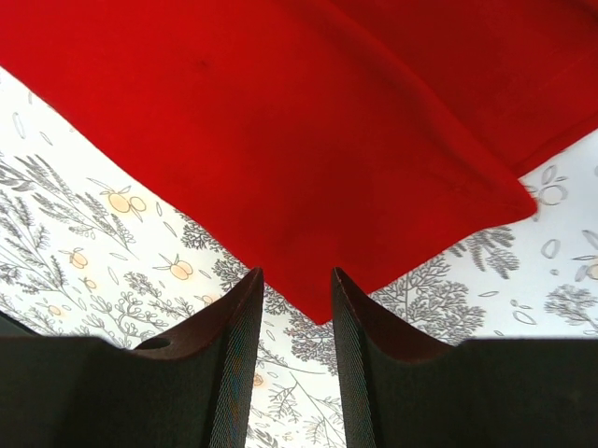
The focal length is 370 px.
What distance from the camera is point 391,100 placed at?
0.124m

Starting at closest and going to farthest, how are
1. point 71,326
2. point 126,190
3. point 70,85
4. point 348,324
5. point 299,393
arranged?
point 348,324, point 70,85, point 126,190, point 299,393, point 71,326

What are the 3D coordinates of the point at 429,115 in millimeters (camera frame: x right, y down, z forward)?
(44, -38, 122)

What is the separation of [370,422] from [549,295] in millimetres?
129

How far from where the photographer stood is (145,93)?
0.144 metres

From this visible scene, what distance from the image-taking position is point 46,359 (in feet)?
0.109

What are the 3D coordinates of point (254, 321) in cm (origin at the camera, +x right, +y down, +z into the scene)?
(-1.4, 3.0, 11.6)

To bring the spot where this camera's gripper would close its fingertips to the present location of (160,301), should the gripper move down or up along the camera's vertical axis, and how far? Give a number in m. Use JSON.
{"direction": "down", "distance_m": 0.025}

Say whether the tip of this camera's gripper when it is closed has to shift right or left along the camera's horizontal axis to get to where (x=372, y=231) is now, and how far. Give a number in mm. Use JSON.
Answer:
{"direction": "right", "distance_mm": 32}

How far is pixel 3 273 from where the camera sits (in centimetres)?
24.4

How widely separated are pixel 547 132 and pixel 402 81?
49 millimetres

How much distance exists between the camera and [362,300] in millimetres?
107

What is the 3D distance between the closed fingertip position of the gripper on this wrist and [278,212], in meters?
0.030

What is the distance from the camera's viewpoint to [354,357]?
8.0 cm

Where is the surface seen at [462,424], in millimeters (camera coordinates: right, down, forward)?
(16, 19, 36)

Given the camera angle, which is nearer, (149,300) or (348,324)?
(348,324)

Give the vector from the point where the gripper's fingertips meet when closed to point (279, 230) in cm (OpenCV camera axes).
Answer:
(-0.7, -1.8, 1.7)

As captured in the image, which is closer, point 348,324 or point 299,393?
point 348,324

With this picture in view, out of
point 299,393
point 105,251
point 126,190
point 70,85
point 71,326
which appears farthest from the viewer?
point 71,326

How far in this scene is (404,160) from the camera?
135mm

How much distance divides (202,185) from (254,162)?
1.13 inches

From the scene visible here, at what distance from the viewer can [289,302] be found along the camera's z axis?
7.59 inches

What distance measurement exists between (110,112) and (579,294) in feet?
0.687

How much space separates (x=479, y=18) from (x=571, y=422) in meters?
0.111

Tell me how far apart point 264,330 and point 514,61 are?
0.173 m

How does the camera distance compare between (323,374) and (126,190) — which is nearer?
(126,190)

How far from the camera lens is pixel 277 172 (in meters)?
0.150
